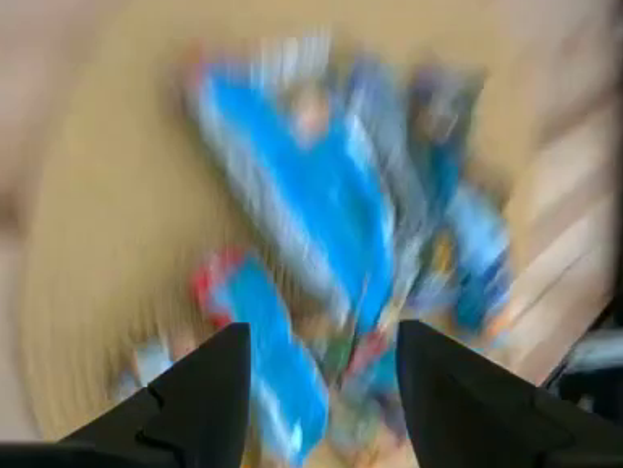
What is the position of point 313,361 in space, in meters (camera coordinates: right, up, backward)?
(0.000, -0.058, -0.234)

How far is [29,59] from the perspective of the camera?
0.523 feet

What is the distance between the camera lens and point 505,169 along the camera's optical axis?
1.258 feet

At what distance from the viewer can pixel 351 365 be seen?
26.6 centimetres

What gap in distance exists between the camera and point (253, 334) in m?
0.21

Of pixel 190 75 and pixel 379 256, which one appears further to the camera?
pixel 379 256

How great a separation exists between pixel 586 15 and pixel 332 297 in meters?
0.36

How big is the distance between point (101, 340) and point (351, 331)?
114mm

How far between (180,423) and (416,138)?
0.25 metres

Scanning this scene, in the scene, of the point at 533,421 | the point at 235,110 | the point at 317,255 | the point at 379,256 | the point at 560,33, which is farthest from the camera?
the point at 560,33

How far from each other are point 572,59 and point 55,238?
414mm

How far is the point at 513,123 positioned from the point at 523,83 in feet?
0.09

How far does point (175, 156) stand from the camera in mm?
198

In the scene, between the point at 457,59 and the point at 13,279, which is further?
the point at 457,59

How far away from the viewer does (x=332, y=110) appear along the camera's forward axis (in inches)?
8.66

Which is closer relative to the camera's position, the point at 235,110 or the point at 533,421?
the point at 533,421

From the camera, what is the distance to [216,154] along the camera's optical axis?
21.0 centimetres

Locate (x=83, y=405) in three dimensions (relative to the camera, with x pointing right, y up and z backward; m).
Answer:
(-0.085, -0.064, -0.188)

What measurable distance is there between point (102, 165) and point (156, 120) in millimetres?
26

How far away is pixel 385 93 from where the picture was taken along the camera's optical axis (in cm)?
23.6

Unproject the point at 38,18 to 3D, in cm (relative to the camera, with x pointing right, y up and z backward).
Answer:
(-8.5, 6.7, -15.9)

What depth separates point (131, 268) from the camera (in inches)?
7.59

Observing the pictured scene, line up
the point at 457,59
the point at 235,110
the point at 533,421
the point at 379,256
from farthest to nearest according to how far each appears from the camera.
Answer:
the point at 457,59 > the point at 379,256 > the point at 235,110 > the point at 533,421
